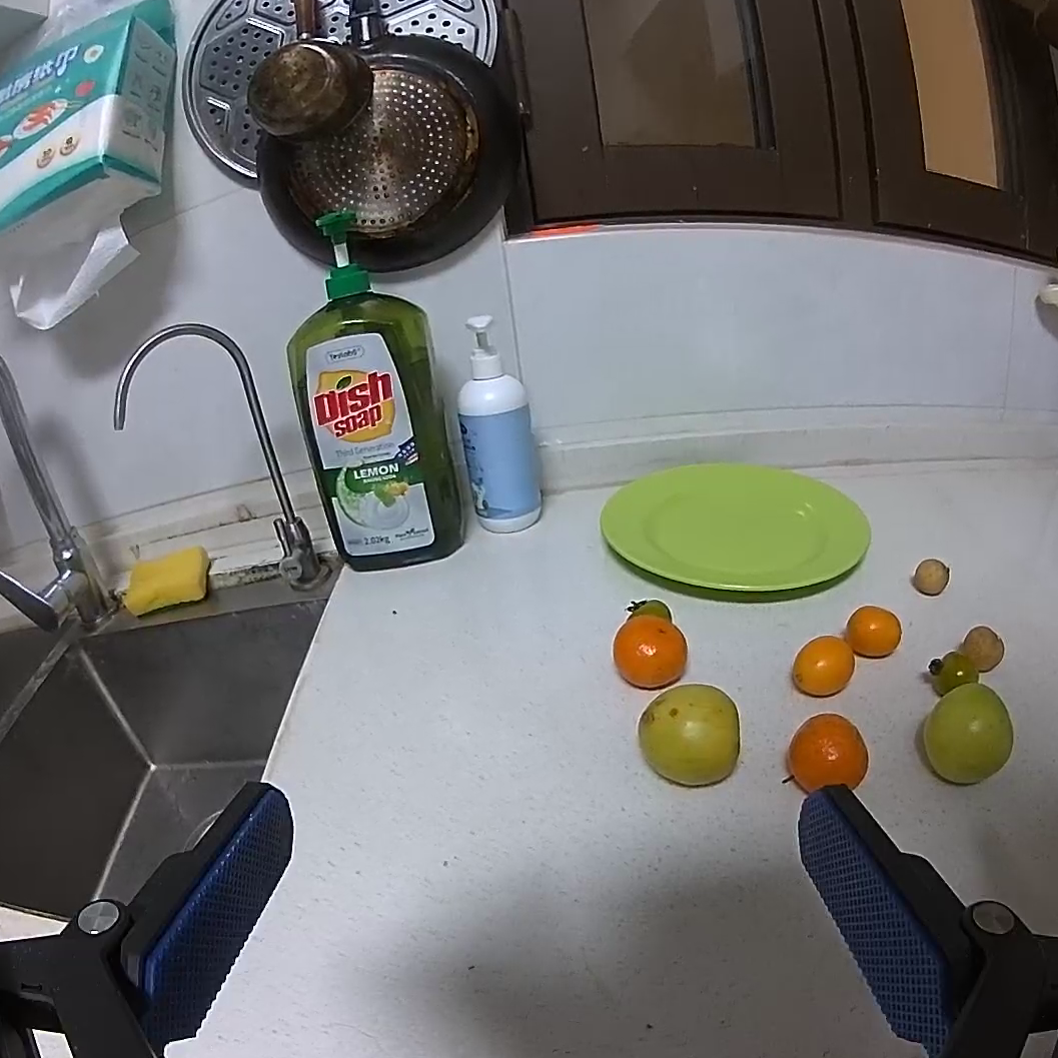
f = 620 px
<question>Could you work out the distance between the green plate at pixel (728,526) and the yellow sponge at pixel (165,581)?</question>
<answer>0.536 metres</answer>
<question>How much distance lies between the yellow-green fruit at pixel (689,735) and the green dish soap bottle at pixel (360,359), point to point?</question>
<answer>0.341 metres</answer>
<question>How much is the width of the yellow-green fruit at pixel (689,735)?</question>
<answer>0.047 metres</answer>
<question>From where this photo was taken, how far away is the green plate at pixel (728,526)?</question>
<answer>0.494 metres</answer>
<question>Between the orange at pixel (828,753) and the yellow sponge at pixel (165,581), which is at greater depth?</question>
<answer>The yellow sponge</answer>
